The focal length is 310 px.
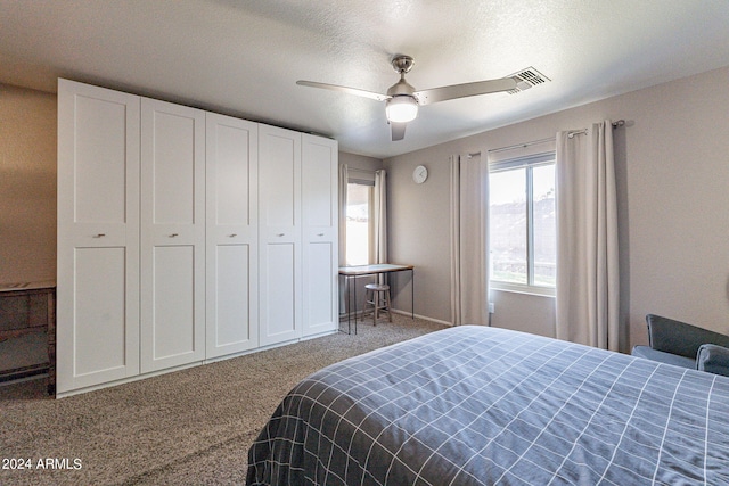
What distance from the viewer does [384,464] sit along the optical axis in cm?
88

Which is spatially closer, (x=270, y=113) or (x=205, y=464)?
(x=205, y=464)

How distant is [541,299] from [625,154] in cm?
160

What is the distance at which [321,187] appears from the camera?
378 centimetres

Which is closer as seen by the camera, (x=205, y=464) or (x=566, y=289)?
(x=205, y=464)

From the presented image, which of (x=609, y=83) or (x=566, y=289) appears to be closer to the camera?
(x=609, y=83)

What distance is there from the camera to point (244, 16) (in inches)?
69.7

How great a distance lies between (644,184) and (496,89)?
1.87 meters

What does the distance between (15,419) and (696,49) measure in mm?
5191

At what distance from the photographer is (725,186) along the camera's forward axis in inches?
90.2

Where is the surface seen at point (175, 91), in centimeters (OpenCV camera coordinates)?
(-164, -132, 269)

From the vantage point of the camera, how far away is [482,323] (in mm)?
3773

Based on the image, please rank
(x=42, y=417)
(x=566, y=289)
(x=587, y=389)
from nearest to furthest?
(x=587, y=389)
(x=42, y=417)
(x=566, y=289)

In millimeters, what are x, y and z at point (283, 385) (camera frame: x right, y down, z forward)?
(-678, 1185, 2570)

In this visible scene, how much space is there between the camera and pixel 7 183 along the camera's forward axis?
101 inches

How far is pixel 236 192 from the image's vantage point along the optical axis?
3.14m

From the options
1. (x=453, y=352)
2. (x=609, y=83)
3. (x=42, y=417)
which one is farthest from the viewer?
(x=609, y=83)

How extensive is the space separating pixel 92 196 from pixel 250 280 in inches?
57.3

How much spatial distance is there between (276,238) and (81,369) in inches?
74.6

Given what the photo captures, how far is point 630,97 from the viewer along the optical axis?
272 centimetres

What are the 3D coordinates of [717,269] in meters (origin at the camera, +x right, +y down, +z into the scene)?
(2.66, 0.20, 2.33)

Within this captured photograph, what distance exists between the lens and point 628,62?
2238 mm

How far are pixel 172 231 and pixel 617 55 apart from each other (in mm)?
3751
